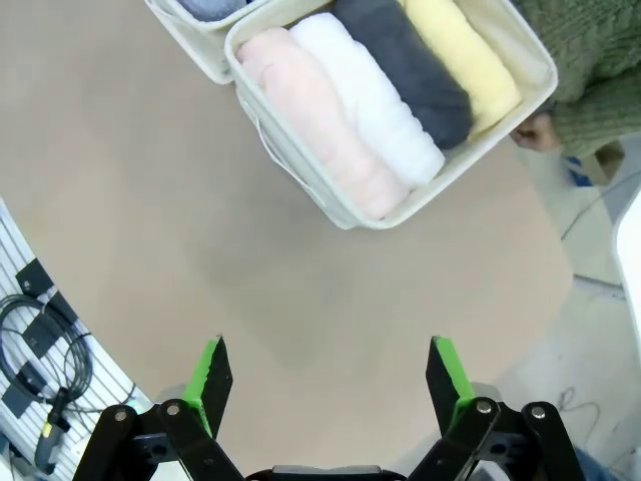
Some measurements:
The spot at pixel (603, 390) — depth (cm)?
173.4 centimetres.
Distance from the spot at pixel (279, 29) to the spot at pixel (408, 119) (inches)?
6.2 inches.
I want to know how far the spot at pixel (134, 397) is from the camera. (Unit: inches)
21.8 inches.
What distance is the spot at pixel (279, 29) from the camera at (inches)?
12.0 inches.
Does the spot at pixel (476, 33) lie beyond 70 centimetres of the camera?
No.
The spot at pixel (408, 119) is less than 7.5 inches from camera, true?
No.
